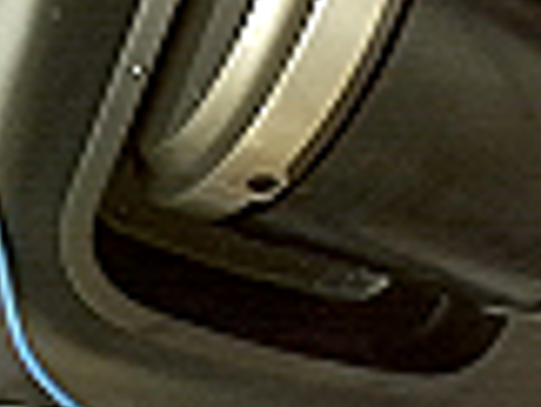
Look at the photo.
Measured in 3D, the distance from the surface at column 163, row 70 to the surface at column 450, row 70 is 8.2 cm.
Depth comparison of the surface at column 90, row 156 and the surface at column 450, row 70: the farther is the surface at column 90, row 156.
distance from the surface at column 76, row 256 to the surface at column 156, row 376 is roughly 7.6 cm
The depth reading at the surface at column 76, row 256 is 18.7 cm.
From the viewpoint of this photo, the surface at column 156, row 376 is 23.8 cm away.
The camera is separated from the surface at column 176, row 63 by 17.9 cm.
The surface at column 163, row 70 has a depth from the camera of 18.2 cm.
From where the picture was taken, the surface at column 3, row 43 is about 19.1 cm away.
